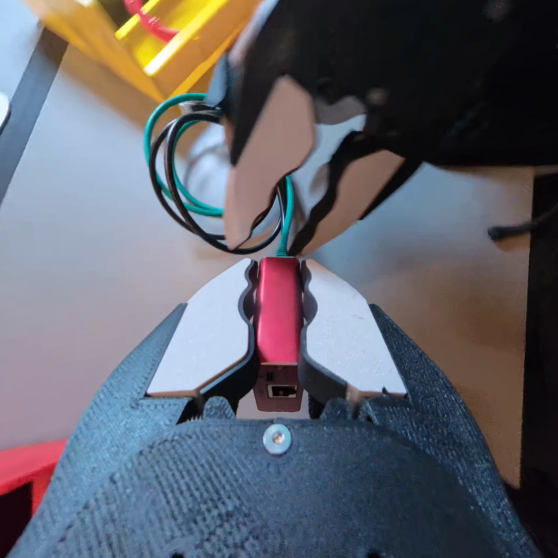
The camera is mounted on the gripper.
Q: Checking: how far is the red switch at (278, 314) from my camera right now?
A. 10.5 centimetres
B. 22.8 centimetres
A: A
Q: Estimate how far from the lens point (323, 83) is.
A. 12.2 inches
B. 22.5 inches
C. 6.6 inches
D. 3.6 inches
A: D
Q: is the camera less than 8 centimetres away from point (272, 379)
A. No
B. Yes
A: A
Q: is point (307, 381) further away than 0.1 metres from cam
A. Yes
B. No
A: B
